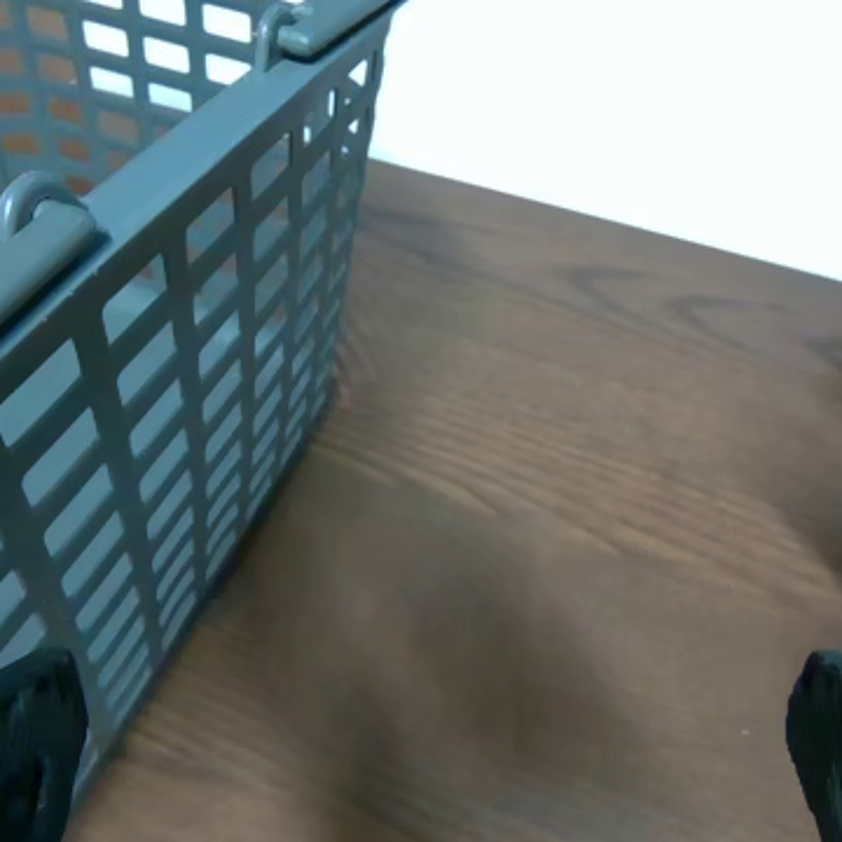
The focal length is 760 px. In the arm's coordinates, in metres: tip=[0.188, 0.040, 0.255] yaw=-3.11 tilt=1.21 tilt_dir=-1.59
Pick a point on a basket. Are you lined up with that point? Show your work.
Basket: at (8, 377)
Where the gripper would land if it went straight down: below the picture
Offset right in the picture ≈ -0.072 m
Offset up in the picture ≈ 0.055 m
Picture right, in the arm's axes = (cos(yaw), sin(yaw)) = (cos(-3.11), sin(-3.11)) = (-1.000, -0.032)
Picture up, in the arm's axes = (-sin(yaw), cos(yaw)) = (0.032, -1.000)
Move = offset right · picture right + offset up · picture up = -0.072 · (-1.000, -0.032) + 0.055 · (0.032, -1.000) = (0.074, -0.053) m
Goal = tip + move = (0.188, 0.040) + (0.074, -0.053) = (0.262, -0.013) m
Length of the move = √(0.074² + (-0.053)²) = 0.091 m
Lined up (within 0.02 m)? 0.091 ≥ 0.02, so no
